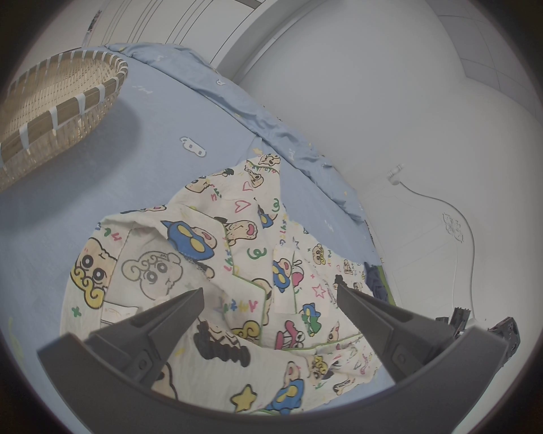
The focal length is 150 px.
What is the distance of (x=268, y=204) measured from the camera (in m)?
0.238

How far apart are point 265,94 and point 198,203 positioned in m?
1.490

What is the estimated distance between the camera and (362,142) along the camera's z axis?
4.540ft

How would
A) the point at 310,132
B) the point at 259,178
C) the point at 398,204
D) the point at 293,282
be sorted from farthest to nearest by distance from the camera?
the point at 310,132, the point at 398,204, the point at 259,178, the point at 293,282

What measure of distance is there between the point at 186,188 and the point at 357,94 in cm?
171.7

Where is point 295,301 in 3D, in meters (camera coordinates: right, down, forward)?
(0.033, 0.116, 0.183)

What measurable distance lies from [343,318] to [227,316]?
0.239 meters

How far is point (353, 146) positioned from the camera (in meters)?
1.439

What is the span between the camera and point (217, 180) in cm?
19.5

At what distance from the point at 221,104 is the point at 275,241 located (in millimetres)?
472

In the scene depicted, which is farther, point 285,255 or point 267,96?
point 267,96

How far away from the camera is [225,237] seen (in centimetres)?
16.3

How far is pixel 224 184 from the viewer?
20.2 cm

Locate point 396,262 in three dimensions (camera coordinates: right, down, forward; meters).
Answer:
(0.830, 0.304, 0.763)

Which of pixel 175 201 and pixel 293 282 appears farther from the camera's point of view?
pixel 293 282

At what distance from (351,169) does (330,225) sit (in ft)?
4.965

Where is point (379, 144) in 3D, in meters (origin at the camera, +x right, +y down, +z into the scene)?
(1.251, -0.844, 1.350)

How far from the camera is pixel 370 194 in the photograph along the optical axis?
1.185 metres

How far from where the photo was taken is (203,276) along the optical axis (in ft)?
0.384

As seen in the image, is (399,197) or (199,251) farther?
(399,197)

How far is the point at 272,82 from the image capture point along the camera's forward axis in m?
1.045

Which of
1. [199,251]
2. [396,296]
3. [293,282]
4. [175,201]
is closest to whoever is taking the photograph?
[199,251]

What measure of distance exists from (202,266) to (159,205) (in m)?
0.086
